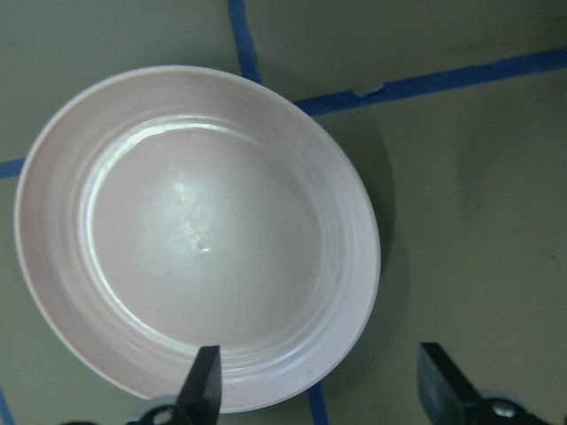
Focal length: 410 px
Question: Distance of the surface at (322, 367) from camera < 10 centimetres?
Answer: no

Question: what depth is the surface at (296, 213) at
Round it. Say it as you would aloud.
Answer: twenty-three centimetres

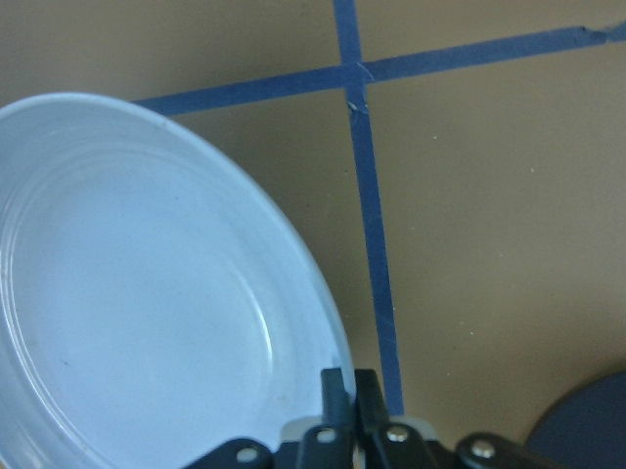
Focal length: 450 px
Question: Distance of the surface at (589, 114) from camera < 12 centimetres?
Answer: no

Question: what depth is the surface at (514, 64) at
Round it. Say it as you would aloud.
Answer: twenty-one centimetres

